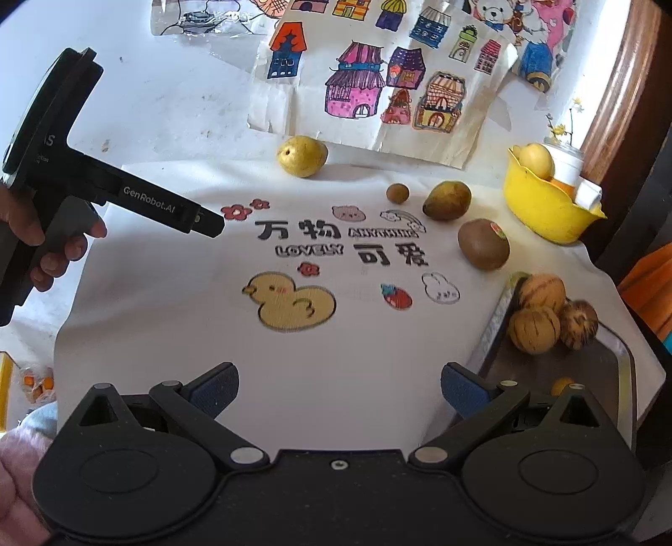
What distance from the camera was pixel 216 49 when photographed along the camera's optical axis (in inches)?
10.68

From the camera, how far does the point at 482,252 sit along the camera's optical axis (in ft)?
1.02

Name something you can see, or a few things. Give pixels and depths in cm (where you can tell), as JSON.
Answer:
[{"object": "kiwi", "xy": [483, 244], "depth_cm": 31.0}, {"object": "yellow pear", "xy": [302, 156], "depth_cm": 34.7}, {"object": "small brown fruit", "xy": [397, 193], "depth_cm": 38.4}, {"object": "green-brown pear", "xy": [447, 200], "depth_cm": 36.5}, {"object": "white cup", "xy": [567, 162], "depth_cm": 36.8}, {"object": "metal tray", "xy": [621, 357]}]

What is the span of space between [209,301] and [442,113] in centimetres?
42.2

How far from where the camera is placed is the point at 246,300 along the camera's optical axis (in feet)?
0.75

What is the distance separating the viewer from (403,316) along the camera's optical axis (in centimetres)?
25.5

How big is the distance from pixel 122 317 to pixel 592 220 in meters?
0.61

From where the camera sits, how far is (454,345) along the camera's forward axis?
244 millimetres

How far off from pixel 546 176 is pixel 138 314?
21.07 inches

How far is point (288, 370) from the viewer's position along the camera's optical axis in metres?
0.20

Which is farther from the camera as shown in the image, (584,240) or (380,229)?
(584,240)

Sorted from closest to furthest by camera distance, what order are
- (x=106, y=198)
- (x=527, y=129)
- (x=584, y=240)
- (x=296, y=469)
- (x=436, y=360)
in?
(x=296, y=469), (x=106, y=198), (x=436, y=360), (x=527, y=129), (x=584, y=240)

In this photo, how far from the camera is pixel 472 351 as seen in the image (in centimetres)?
24.4

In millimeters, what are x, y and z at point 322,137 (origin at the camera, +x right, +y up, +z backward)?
(-23, 205, -389)

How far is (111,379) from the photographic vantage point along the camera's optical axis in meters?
0.16

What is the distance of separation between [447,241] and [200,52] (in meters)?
0.38

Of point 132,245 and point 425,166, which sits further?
point 425,166

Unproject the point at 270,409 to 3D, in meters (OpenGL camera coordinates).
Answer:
(-0.041, -0.072, -0.176)
